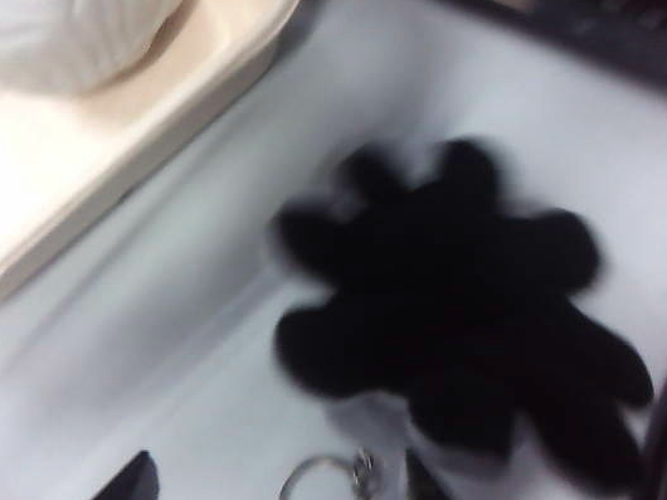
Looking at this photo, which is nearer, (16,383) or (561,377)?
(561,377)

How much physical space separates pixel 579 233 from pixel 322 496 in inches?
4.12

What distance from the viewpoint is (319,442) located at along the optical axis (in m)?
0.17

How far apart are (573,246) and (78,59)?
0.484ft

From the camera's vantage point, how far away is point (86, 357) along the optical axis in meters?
0.18

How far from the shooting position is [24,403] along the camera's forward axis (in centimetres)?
17.9

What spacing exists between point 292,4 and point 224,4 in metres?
0.06

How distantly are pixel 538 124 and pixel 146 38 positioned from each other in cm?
12.2

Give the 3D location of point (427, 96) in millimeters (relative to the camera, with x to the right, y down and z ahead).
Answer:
(30, -49, 181)

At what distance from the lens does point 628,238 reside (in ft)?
0.56

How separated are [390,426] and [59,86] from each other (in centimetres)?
13.7

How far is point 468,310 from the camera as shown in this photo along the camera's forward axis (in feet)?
0.53

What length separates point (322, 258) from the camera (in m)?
0.17

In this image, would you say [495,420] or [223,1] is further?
[223,1]

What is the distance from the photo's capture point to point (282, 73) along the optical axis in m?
0.19

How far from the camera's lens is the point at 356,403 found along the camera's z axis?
0.556 ft

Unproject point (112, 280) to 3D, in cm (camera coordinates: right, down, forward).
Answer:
(-7.0, 1.0, 18.3)

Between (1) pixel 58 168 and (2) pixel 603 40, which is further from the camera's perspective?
(1) pixel 58 168

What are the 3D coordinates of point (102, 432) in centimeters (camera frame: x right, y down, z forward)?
(-7.0, 5.5, 17.5)

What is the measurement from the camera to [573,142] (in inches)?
6.87

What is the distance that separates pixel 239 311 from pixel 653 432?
12.2 cm
